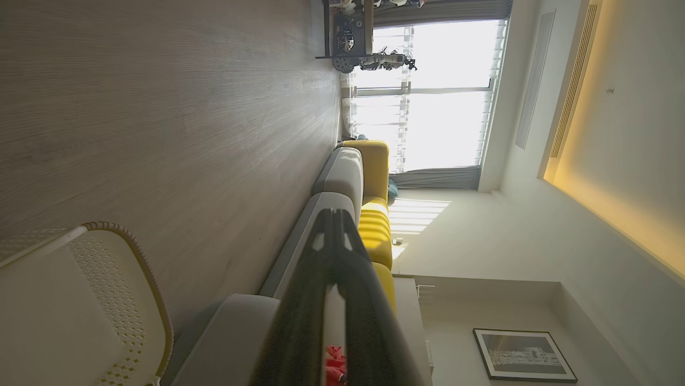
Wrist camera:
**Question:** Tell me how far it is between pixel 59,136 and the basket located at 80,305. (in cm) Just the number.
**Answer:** 27.1

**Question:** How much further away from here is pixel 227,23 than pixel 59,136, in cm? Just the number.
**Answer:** 48.3

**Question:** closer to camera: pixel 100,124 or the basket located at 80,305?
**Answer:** basket located at 80,305

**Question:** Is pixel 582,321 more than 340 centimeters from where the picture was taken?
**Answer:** no

